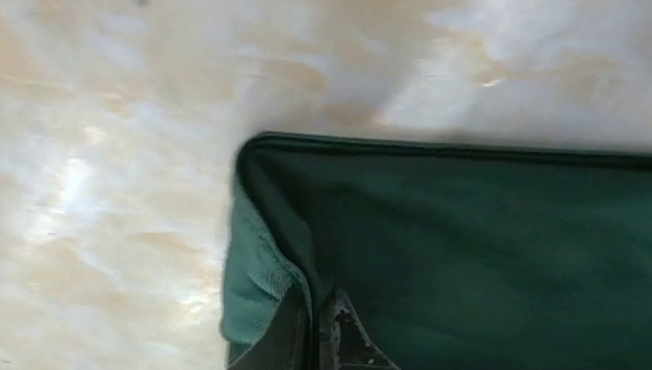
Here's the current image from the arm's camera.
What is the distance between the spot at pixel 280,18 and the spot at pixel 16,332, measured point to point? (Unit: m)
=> 0.159 m.
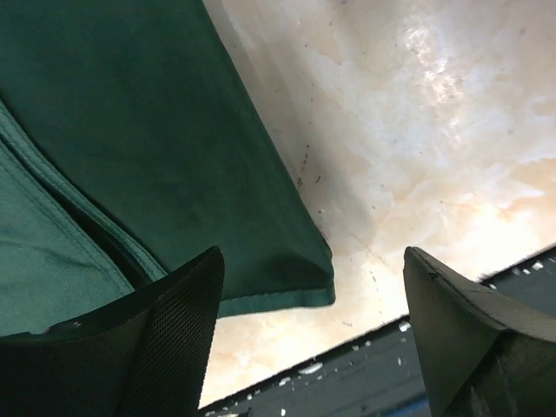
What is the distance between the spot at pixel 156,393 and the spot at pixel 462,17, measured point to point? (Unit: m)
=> 0.158 m.
